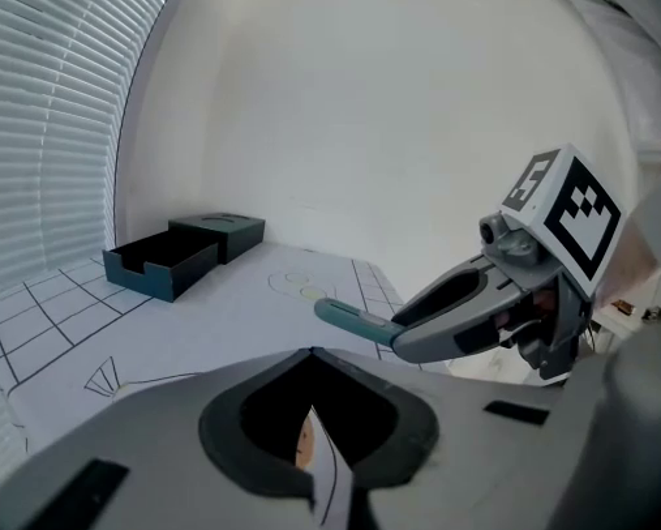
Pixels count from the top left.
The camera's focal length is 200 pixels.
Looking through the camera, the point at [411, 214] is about 57cm away.
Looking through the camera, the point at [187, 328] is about 17cm away.
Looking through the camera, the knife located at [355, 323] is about 16cm away.
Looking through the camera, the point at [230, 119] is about 46cm away.
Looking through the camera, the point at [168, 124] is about 32cm away.
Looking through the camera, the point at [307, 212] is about 55cm away.
